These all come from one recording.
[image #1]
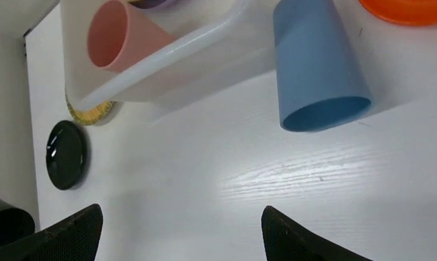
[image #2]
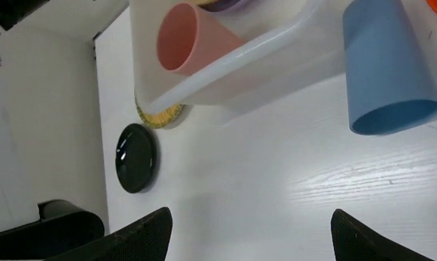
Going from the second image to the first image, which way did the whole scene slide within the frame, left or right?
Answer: left
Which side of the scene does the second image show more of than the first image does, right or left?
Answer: left
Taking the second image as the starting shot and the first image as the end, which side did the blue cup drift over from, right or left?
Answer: right
